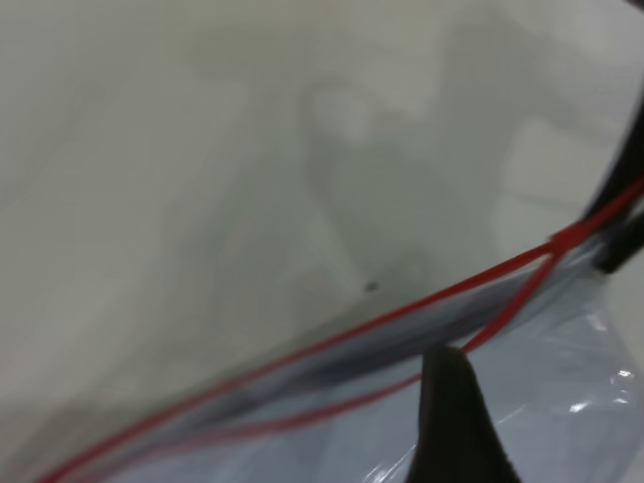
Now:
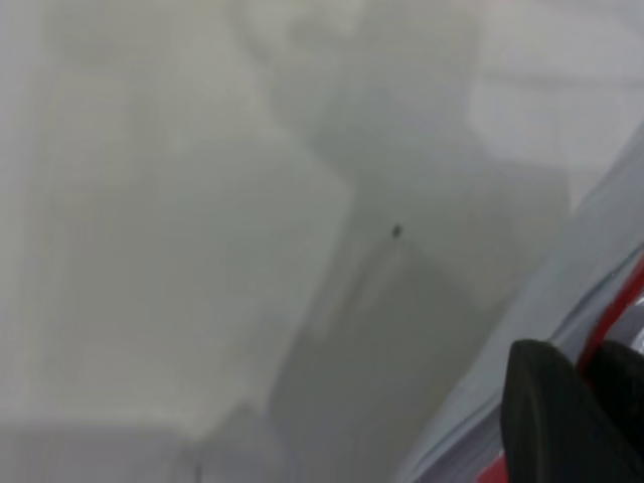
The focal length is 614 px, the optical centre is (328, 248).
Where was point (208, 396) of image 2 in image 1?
[158, 392]
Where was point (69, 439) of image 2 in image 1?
[34, 395]
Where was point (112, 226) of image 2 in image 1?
[119, 232]
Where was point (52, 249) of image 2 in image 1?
[66, 239]
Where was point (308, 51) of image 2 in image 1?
[330, 125]
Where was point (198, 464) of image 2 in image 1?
[133, 446]
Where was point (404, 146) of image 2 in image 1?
[393, 222]
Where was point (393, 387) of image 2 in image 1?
[323, 428]
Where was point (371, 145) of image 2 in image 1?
[364, 215]
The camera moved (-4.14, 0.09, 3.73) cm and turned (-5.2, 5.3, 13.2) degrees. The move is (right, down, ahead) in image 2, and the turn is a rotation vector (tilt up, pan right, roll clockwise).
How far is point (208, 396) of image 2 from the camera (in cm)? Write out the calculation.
Same point in image 1: (158, 392)
Lens distortion: small
With the camera's turn undone = (158, 392) rotated by (5.2, -5.3, -13.2) degrees = (131, 379)
Shift in x = 131 − 208 = -77 px
Pixels from centre = 131 − 328 = -197 px
Depth = (focal length × move right − pixels from centre × move ahead) / shift = (614 × (-4.14) − (-197) × 3.73) / (-77) = (-2541.96 − (-734.81)) / (-77) = -1807.15 / (-77) = 23.5 cm
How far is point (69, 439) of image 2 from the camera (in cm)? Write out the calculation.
Same point in image 1: (34, 395)
Lens distortion: small
With the camera's turn undone = (34, 395) rotated by (5.2, -5.3, -13.2) degrees = (6, 414)
Shift in x = 6 − 69 = -63 px
Pixels from centre = 6 − 328 = -322 px
Depth = (focal length × move right − pixels from centre × move ahead) / shift = (614 × (-4.14) − (-322) × 3.73) / (-63) = (-2541.96 − (-1201.06)) / (-63) = -1340.9 / (-63) = 21.3 cm
